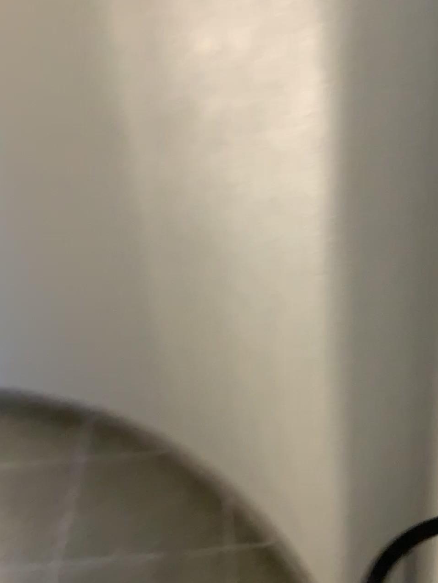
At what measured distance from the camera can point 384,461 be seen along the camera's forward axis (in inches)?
90.0

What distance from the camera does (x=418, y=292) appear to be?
6.63 feet

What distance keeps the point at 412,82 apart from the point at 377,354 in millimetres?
778

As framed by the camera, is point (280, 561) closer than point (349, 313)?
No

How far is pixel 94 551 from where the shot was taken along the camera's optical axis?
3.12 m

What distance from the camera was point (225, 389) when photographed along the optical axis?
3041mm

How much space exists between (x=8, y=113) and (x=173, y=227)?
1039 millimetres

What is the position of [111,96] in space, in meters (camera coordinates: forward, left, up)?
(2.96, 0.42, 0.77)

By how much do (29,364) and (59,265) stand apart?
0.75 m

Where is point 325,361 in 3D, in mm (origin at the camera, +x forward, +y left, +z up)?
(2247, -327, -215)

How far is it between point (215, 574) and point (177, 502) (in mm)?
490

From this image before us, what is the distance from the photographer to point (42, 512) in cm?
336

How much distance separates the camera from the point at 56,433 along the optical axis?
12.8 feet

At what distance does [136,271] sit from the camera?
3.30 m

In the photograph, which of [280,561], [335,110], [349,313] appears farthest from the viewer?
[280,561]

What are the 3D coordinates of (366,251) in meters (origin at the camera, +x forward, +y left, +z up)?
(2.01, -0.41, 0.11)

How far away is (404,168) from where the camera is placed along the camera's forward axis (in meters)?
1.88

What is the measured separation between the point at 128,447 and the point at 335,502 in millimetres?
1577

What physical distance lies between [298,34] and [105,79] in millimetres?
1216

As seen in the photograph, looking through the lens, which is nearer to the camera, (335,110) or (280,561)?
(335,110)

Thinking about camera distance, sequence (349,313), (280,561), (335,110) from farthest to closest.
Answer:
1. (280,561)
2. (349,313)
3. (335,110)

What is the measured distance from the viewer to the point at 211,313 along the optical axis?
294 cm

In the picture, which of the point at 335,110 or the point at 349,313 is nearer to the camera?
the point at 335,110
